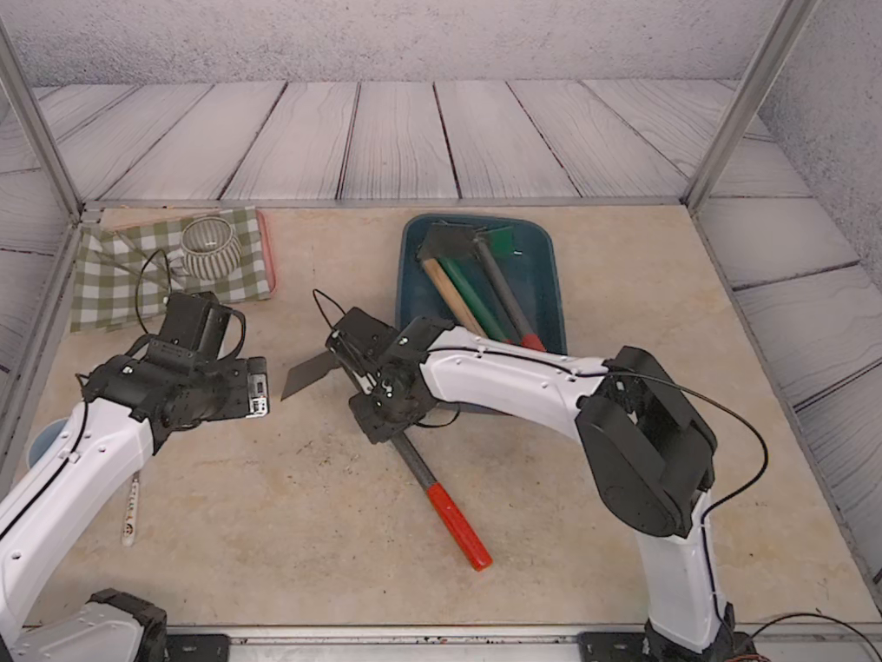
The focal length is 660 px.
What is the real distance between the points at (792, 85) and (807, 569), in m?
0.684
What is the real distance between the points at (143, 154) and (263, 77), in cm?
28.2
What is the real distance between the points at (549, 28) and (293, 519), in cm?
81.0
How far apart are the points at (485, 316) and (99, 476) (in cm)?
64.6
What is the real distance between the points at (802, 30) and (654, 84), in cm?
20.8
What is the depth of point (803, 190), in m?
0.979
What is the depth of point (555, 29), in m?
1.014
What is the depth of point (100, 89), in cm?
108.7
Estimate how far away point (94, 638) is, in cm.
57.5
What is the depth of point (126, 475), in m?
0.536
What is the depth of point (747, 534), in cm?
85.4
